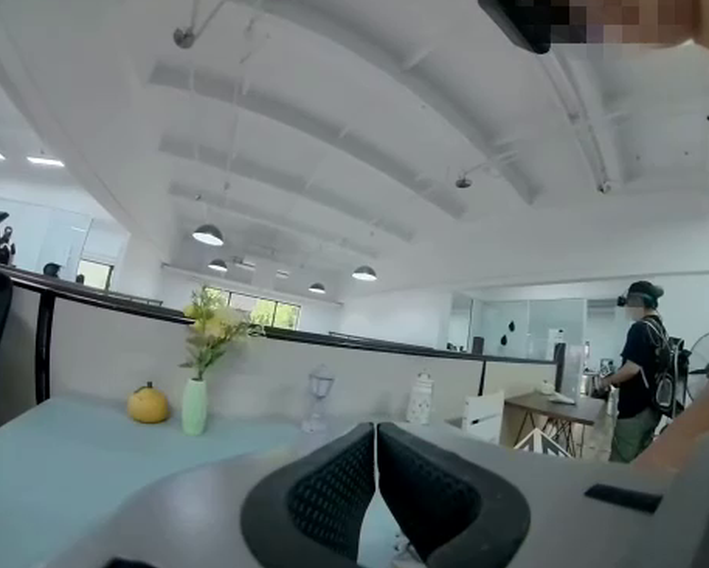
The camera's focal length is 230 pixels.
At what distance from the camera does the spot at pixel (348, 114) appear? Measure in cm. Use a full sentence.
From the lens, the spot at pixel (348, 114) is about 274.0 cm away.

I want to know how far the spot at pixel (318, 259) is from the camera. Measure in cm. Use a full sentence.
Seen from the camera, the spot at pixel (318, 259) lies at a depth of 640.9 cm.

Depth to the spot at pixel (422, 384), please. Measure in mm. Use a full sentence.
Looking through the camera, the spot at pixel (422, 384) is about 741 mm away.

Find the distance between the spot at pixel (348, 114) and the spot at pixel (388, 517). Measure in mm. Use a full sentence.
A string stretched from the spot at pixel (348, 114) to the spot at pixel (388, 517) would measure 3593 mm.

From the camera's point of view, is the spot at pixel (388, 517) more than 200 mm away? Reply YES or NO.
YES

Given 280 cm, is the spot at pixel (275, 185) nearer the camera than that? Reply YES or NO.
NO

